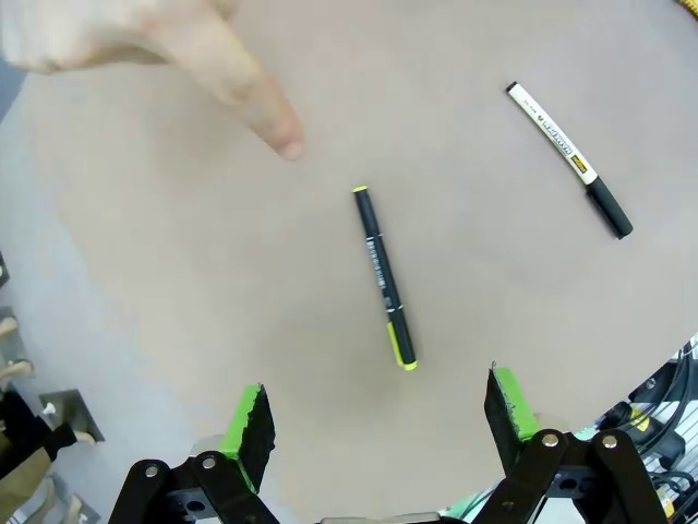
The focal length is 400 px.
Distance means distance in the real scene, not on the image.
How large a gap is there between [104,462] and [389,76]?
2021 millimetres

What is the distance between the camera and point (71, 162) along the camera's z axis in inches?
11.39

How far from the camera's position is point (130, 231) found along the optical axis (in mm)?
293

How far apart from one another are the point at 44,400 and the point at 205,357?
189.8 cm

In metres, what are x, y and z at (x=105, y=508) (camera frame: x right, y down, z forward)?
(-1.315, 1.316, 1.569)

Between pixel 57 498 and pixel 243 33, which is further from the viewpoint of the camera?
pixel 57 498

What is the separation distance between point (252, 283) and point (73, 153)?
0.21m

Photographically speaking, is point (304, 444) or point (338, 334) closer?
point (338, 334)

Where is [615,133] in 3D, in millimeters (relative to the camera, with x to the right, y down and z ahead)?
(198, -97, 232)

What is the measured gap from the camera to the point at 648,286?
0.25 metres

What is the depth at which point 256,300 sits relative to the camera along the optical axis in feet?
0.95

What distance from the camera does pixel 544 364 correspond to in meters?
0.27

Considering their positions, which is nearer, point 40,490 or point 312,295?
point 312,295

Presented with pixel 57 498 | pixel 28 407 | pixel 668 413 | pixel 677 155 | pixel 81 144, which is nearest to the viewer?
pixel 677 155

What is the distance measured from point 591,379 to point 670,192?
16.4cm

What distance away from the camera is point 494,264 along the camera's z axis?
263 millimetres

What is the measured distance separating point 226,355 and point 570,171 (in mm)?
296

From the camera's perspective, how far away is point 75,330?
4.388 feet

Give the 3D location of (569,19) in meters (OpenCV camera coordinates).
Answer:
(0.166, -0.183, 0.219)

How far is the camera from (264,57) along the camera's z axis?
254mm

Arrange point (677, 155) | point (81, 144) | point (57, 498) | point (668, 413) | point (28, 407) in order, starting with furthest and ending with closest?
point (57, 498) > point (28, 407) > point (668, 413) > point (81, 144) > point (677, 155)

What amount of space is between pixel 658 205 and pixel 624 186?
3.8 cm

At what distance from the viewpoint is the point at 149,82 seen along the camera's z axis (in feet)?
0.88
